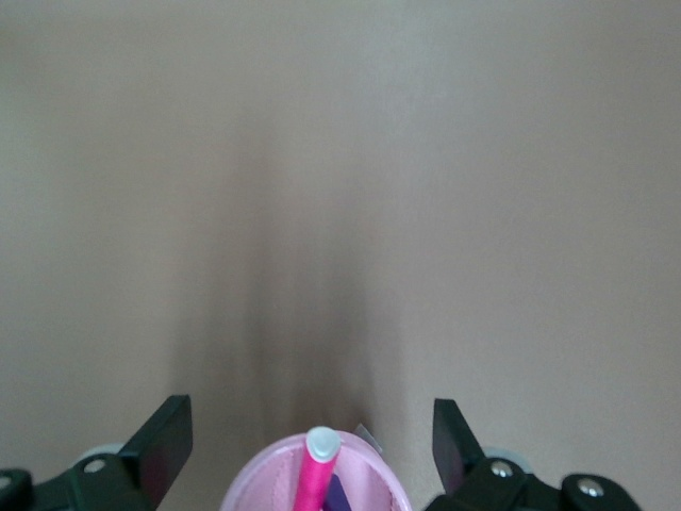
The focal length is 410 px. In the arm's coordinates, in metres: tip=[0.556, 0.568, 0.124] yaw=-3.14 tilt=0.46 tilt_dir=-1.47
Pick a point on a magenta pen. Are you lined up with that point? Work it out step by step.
Magenta pen: at (317, 468)
Going straight down, the gripper lands at: (337, 406)
Offset right in the picture ≈ -0.001 m
Offset up in the picture ≈ -0.025 m
Picture right, in the arm's axes = (cos(yaw), sin(yaw)) = (cos(-3.14), sin(-3.14)) = (-1.000, -0.002)
Picture up, in the arm's axes = (-sin(yaw), cos(yaw)) = (0.002, -1.000)
Move = offset right · picture right + offset up · picture up = -0.001 · (-1.000, -0.002) + (-0.025) · (0.002, -1.000) = (0.001, 0.025) m
Goal = tip + move = (0.556, 0.568) + (0.001, 0.025) = (0.557, 0.593) m
Length of the move = √(0.001² + 0.025²) = 0.025 m
Lined up (within 0.02 m)? 0.025 ≥ 0.02, so no
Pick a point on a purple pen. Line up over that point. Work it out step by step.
Purple pen: at (338, 491)
Going straight down, the gripper lands at: (337, 406)
Offset right in the picture ≈ 0.007 m
Offset up in the picture ≈ -0.038 m
Picture right, in the arm's axes = (cos(yaw), sin(yaw)) = (cos(-3.14), sin(-3.14)) = (-1.000, -0.002)
Picture up, in the arm's axes = (-sin(yaw), cos(yaw)) = (0.002, -1.000)
Move = offset right · picture right + offset up · picture up = 0.007 · (-1.000, -0.002) + (-0.038) · (0.002, -1.000) = (-0.007, 0.038) m
Goal = tip + move = (0.556, 0.568) + (-0.007, 0.038) = (0.549, 0.606) m
Length of the move = √((-0.007)² + 0.038²) = 0.039 m
Lined up to begin with (within 0.02 m)? 0.039 ≥ 0.02, so no
